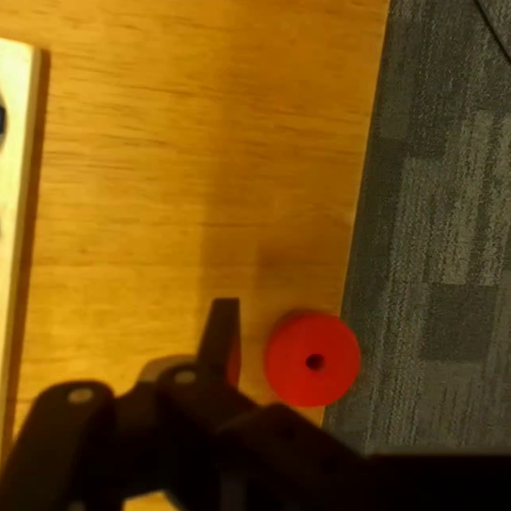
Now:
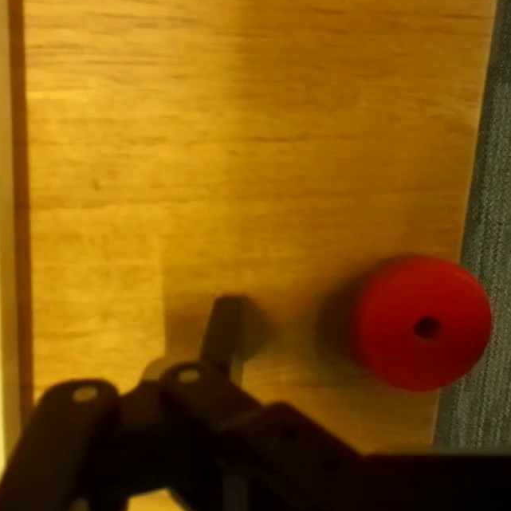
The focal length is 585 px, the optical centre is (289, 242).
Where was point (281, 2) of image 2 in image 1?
[224, 135]
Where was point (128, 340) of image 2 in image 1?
[96, 365]
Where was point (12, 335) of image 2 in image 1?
[8, 358]
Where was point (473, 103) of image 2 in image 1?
[350, 208]
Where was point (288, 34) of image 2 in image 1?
[229, 156]
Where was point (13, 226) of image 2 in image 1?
[17, 276]
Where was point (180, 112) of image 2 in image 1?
[149, 202]
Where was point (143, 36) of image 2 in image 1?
[127, 150]
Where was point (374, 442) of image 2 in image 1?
hidden
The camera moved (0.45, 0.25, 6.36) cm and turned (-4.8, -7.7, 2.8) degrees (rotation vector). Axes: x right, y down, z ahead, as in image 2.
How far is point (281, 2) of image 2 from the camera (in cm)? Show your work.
In image 1: (224, 135)
Lens distortion: small
Corrected for the turn = (224, 135) rotated by (4.8, 7.7, -2.8) degrees = (296, 86)
Disparity in y = 86 - 2 = 84 px
Pixels from centre = 86 - 242 = -156 px
Depth = (focal length * move down - pixels from centre * move ahead) / disparity = (585 * 0.25 - (-156) * 6.36) / 84 = (146.25 - (-992.16)) / 84 = 1138.41 / 84 = 13.6 cm
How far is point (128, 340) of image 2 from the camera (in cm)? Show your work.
In image 1: (96, 365)
Lens distortion: small
Corrected for the turn = (96, 365) rotated by (4.8, 7.7, -2.8) degrees = (187, 318)
Disparity in x = 187 - 128 = 59 px
Pixels from centre = 187 - 289 = -102 px
Depth = (focal length * move right - pixels from centre * move ahead) / disparity = (585 * 0.45 - (-102) * 6.36) / 59 = (263.25 - (-648.72)) / 59 = 911.97 / 59 = 15.5 cm
